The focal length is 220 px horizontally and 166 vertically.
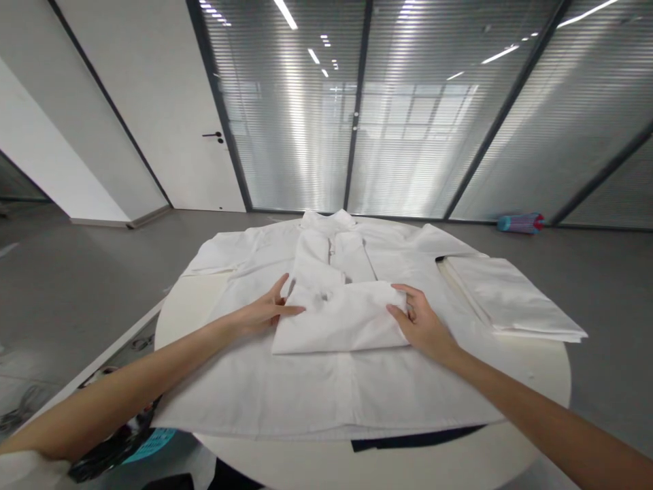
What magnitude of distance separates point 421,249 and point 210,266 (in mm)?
574

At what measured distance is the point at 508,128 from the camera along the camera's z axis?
250.3cm

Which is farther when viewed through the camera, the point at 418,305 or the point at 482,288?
the point at 482,288

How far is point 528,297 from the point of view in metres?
0.43

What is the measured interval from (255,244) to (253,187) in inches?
116.11

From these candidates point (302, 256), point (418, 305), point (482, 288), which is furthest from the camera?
point (302, 256)

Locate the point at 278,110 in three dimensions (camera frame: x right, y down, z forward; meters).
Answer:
(-0.626, -2.341, 2.825)

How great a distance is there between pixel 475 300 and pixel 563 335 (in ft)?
0.45

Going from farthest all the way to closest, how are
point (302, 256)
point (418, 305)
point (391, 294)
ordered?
point (302, 256) > point (391, 294) > point (418, 305)

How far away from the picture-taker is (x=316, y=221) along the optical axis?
73.5 centimetres

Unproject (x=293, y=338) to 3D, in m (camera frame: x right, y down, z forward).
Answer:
(-0.052, 0.197, 0.342)

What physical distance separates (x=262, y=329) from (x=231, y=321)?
0.198 feet

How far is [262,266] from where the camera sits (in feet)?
1.79

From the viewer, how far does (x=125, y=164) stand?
194.6 cm

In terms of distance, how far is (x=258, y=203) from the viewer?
3.30 meters

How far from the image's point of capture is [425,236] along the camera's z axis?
2.206 ft

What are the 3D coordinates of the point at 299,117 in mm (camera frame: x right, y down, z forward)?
(-401, -2492, 3184)

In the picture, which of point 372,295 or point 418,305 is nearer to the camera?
point 418,305

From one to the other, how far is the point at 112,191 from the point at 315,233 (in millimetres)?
2483

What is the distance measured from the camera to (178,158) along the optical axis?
6.747 ft

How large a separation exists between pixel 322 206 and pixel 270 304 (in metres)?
5.81

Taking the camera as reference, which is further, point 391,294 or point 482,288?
point 482,288

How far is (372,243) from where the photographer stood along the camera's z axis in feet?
2.07
